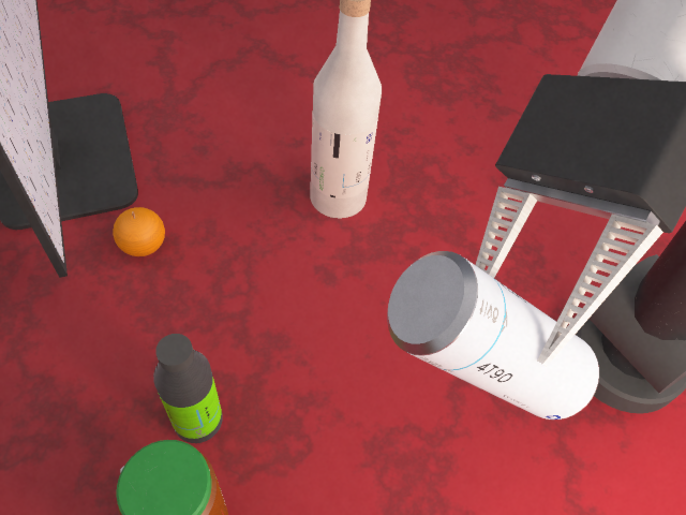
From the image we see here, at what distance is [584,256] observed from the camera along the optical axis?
0.826m

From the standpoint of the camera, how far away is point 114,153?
0.864 metres

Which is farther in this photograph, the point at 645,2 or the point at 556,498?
the point at 556,498

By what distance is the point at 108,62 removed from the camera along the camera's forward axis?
3.227 ft

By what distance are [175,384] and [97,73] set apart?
24.13 inches

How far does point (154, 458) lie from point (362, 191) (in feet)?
1.418

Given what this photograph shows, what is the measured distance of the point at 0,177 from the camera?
0.828 metres

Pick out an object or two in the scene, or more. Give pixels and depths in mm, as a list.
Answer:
- can (488, 337): 295 mm
- bottle (344, 118): 695 mm
- monitor (76, 142): 872 mm

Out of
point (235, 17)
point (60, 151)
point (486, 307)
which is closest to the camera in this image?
point (486, 307)

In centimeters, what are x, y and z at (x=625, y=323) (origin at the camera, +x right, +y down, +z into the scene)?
(28.5, 6.7, 64.4)

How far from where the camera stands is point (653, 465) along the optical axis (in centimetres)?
67.4

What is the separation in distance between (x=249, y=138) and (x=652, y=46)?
0.659 metres

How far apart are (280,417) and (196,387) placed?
141 millimetres

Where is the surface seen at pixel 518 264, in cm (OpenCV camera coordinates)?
(22.3, 0.9, 81.3)

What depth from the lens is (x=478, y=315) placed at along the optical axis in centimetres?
28.8

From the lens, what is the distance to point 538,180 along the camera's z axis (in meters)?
0.349

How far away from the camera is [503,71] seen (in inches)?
40.60

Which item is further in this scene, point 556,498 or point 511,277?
point 511,277
